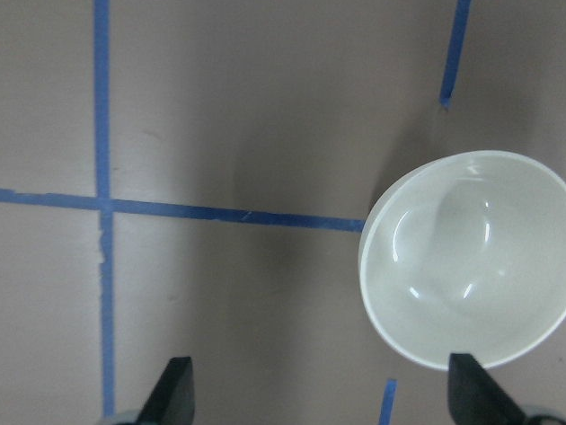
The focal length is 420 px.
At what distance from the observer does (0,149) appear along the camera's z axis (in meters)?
0.293

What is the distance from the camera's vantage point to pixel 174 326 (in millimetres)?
334

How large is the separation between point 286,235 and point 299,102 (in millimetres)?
100

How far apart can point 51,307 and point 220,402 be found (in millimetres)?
157

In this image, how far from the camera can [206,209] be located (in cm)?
31.3

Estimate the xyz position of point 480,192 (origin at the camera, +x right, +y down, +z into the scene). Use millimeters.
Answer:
(150, -15, 316)

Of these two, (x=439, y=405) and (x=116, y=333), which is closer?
(x=116, y=333)

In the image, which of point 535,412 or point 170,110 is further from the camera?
point 535,412

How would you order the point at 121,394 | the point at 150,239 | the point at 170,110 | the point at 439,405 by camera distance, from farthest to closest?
the point at 439,405, the point at 121,394, the point at 150,239, the point at 170,110

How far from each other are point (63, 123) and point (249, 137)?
0.425 feet

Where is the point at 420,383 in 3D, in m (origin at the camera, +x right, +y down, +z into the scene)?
(0.121, 0.150, 0.365)

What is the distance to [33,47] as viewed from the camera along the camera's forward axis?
0.279 m

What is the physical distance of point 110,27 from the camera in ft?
0.917

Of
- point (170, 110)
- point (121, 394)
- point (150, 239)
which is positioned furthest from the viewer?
point (121, 394)

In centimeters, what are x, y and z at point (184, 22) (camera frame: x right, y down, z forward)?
(-6.6, -12.8, 28.2)

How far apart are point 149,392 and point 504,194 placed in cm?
32.2

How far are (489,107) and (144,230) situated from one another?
0.902 ft

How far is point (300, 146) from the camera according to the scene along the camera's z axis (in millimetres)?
307

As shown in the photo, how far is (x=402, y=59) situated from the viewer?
29.8 centimetres

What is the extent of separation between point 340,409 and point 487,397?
0.906 ft

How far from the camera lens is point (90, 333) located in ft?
1.084

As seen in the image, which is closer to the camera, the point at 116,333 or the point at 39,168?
the point at 39,168

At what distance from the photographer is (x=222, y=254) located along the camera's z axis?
0.322 m
